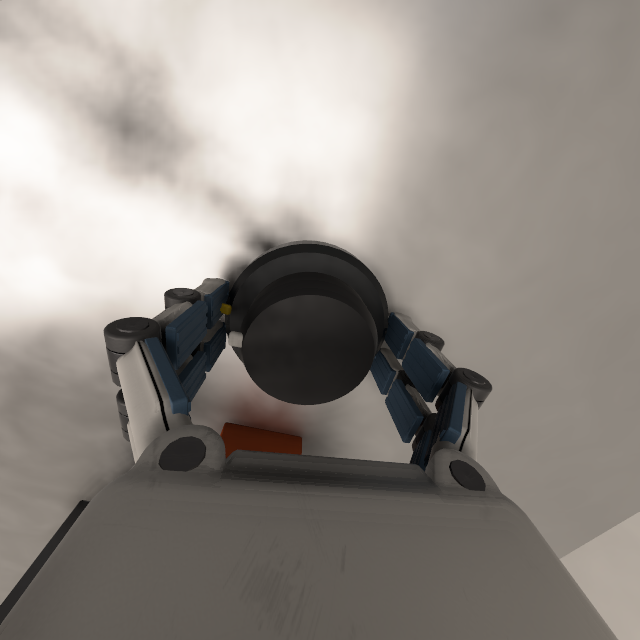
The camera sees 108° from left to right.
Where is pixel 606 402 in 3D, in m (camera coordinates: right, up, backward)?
(0.272, -0.078, -0.220)

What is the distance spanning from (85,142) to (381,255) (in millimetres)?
163

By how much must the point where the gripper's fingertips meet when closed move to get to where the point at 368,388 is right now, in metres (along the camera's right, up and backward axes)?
(0.049, -0.047, -0.045)

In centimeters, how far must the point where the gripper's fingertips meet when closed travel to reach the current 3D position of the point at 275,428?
11.0

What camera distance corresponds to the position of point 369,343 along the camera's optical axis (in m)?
0.12

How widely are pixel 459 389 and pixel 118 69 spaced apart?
0.20m

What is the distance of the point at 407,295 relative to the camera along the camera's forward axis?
0.16 m

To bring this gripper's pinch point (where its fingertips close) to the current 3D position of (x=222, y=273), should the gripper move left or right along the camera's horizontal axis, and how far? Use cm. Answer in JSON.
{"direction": "left", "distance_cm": 5.3}

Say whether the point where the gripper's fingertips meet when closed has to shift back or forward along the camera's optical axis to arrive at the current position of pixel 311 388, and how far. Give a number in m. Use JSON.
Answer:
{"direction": "back", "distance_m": 0.023}

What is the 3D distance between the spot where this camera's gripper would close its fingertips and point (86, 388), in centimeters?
17.6

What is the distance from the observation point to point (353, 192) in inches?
5.10

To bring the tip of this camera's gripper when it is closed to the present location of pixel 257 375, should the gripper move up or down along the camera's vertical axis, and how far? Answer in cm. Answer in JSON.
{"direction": "down", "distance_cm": 1.9}

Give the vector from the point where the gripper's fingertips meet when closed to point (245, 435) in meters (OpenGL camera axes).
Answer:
(-0.054, -0.087, -0.046)

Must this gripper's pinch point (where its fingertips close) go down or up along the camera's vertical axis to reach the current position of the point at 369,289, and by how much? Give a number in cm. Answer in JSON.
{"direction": "up", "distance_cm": 2.8}

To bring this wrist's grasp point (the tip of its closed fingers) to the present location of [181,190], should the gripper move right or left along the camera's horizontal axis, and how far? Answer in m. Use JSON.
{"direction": "left", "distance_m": 0.066}

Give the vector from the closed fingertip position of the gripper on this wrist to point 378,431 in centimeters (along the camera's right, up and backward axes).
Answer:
(6.3, -9.5, -7.0)

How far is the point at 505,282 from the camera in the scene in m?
0.16

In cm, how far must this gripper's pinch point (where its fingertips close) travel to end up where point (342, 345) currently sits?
3.9

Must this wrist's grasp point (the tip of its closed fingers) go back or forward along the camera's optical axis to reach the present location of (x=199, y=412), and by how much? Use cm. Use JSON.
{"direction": "forward", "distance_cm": 4.5}

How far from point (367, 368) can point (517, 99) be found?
15.5cm
